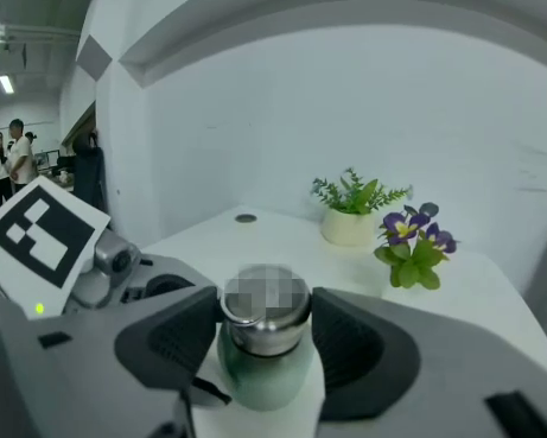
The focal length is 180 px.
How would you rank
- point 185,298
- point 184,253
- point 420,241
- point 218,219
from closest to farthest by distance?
point 185,298 < point 420,241 < point 184,253 < point 218,219

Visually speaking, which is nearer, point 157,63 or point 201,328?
point 201,328

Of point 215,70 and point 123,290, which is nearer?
point 123,290

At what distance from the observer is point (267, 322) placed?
86mm

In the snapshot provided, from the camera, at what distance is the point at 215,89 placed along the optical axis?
0.521 meters

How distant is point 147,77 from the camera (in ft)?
2.061

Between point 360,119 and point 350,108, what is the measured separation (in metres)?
0.038

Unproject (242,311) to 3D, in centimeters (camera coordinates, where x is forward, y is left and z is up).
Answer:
(8.8, 1.6, -4.9)

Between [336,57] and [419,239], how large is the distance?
0.480 meters

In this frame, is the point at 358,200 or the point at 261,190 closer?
the point at 358,200

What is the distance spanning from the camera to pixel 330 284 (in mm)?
300

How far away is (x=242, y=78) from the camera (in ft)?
1.547

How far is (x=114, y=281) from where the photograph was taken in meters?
0.100

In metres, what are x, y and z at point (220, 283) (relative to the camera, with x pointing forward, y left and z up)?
(0.290, 0.090, -0.111)

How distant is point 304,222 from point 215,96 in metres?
0.541

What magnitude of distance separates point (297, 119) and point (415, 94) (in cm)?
32.3

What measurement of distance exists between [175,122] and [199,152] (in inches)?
8.24

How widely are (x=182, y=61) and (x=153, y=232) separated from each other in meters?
0.948

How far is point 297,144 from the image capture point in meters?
0.487

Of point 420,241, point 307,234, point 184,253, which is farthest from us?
point 307,234

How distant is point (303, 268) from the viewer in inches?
13.33

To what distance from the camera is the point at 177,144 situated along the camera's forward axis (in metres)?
0.683

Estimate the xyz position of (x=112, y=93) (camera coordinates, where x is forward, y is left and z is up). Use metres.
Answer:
(0.547, 0.793, 0.600)
